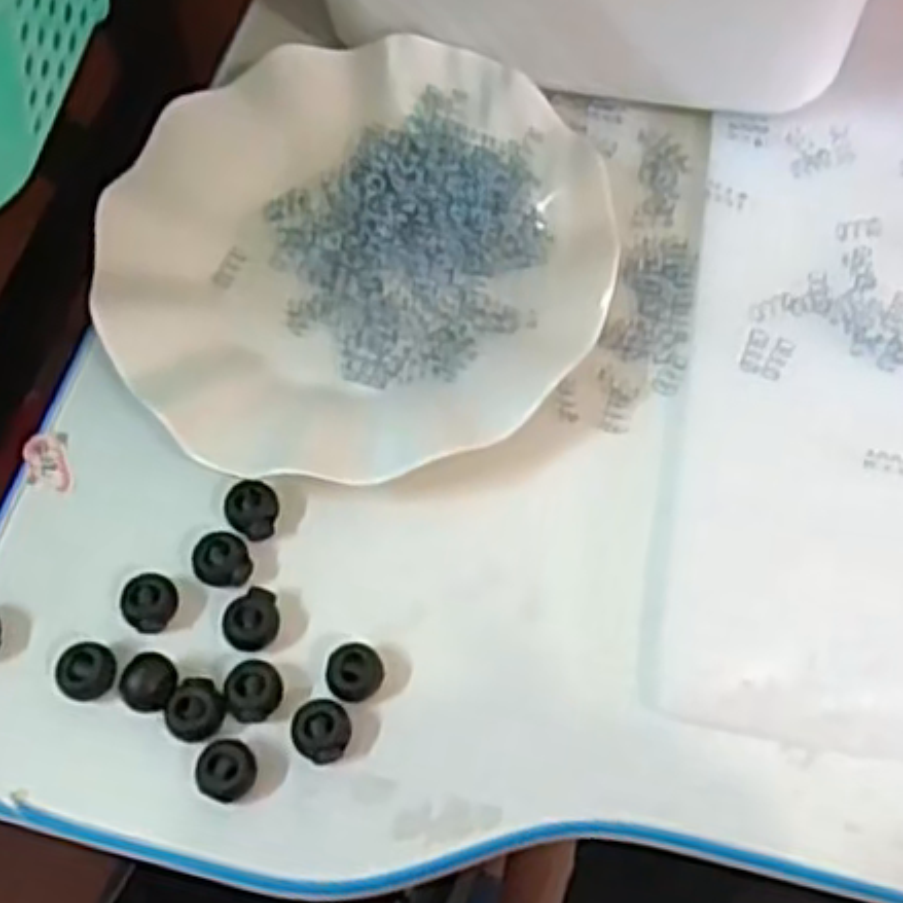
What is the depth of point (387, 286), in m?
0.424
